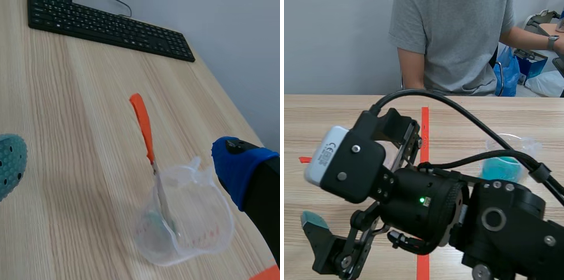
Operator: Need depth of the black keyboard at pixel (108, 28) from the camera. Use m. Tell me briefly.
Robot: Around 0.523 m.
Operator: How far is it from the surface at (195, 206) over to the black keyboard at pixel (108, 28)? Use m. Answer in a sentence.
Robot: The distance is about 0.441 m.
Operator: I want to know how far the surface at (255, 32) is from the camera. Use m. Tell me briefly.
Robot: About 0.655 m.
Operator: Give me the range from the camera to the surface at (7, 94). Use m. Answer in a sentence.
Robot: It's about 0.322 m away.
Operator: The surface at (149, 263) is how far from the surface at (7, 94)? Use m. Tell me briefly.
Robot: approx 0.293 m
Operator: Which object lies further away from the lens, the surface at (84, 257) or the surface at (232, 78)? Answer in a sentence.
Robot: The surface at (232, 78) is further.
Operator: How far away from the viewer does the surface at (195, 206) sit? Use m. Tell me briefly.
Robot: About 0.277 m.
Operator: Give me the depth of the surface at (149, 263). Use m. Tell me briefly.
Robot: About 0.262 m from the camera.
